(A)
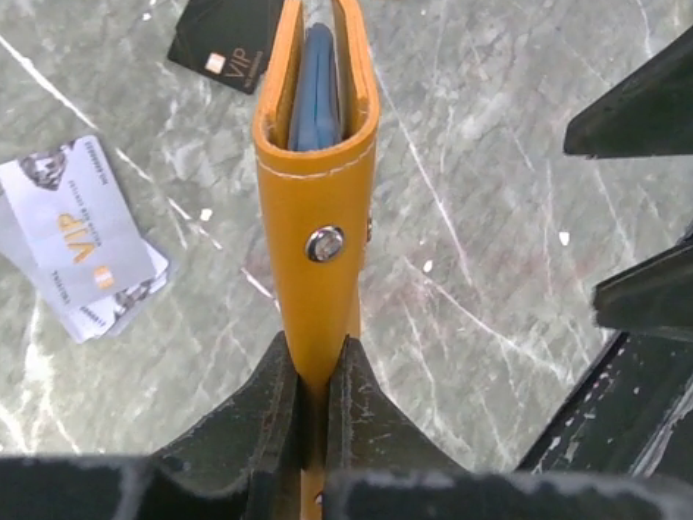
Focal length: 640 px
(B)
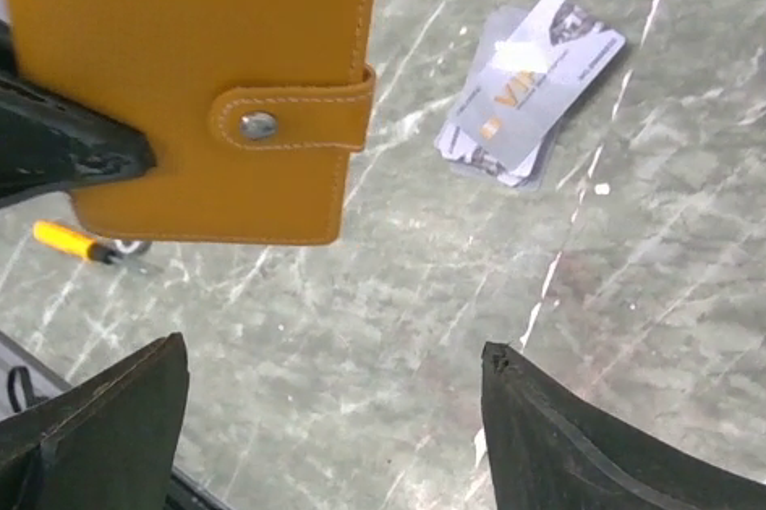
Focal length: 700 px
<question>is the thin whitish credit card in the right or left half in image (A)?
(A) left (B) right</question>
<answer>A</answer>
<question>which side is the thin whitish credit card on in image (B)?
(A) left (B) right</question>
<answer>B</answer>
